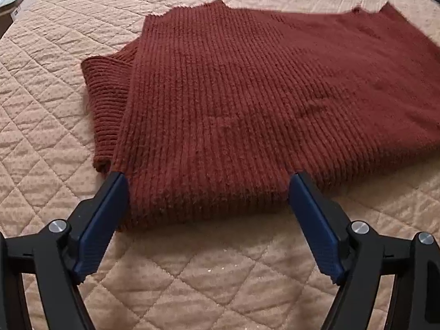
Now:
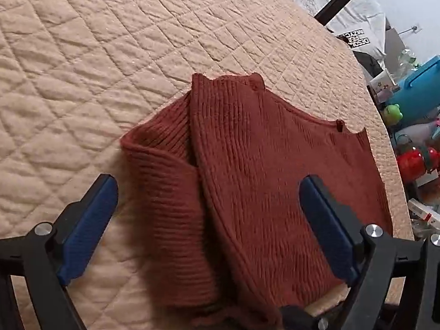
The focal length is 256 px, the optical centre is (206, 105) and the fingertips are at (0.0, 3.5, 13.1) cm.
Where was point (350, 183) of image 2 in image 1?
[382, 53]
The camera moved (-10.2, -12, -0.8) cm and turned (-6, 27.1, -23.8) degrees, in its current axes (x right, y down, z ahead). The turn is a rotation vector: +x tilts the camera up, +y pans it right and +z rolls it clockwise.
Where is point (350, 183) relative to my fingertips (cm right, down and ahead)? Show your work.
Match in image 1: (382, 53)
Lens distortion: too large to triangulate
Depth ≈ 26.4 cm
Right of the camera ≈ 17.5 cm
Down from the camera ≈ 9.4 cm
Offset = (right, down, depth) - fingertips = (17.5, 9.4, 26.4) - (0.0, 3.5, 13.1) = (17.5, 5.9, 13.3) cm
Would closing now pinch that exact spot? no
